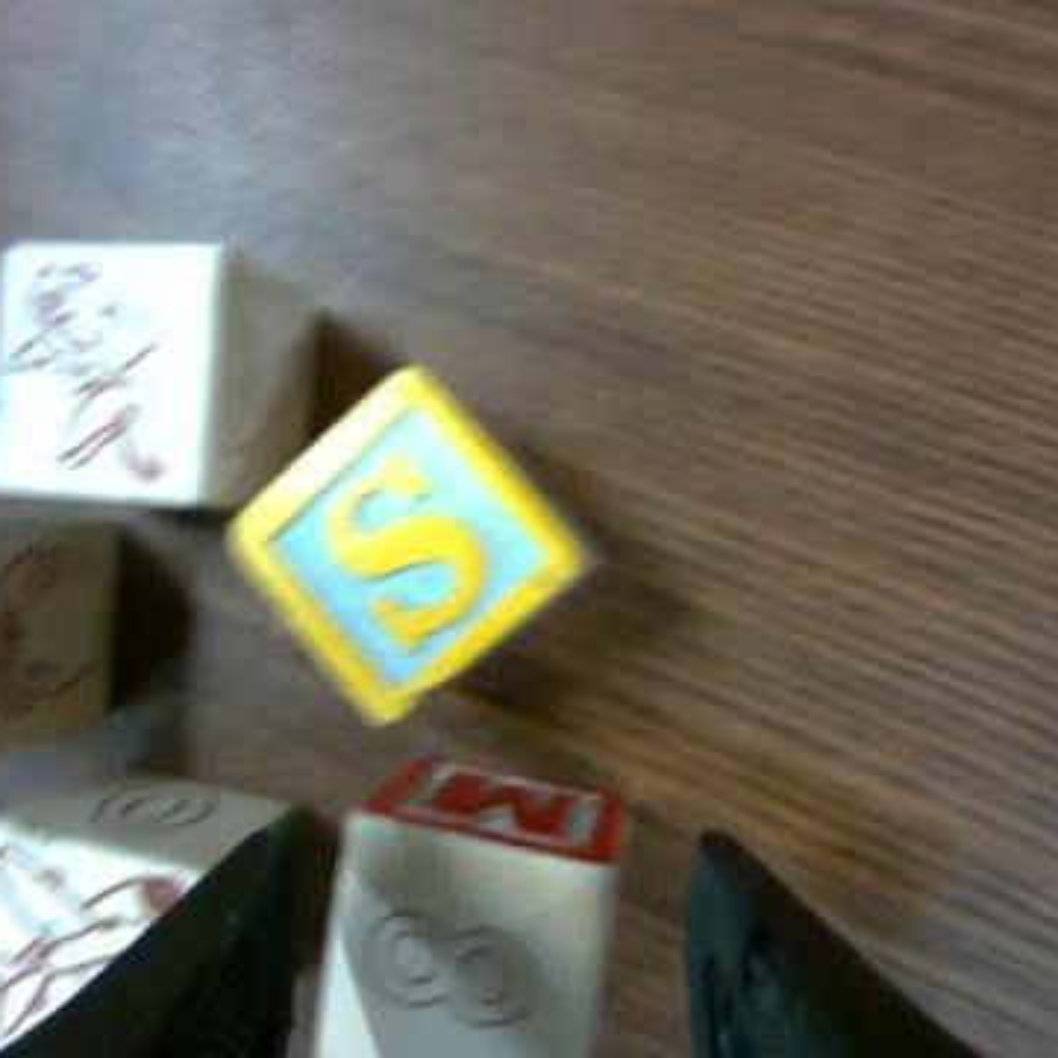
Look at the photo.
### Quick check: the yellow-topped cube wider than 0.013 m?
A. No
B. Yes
B

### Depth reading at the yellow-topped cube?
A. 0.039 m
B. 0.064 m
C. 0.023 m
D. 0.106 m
D

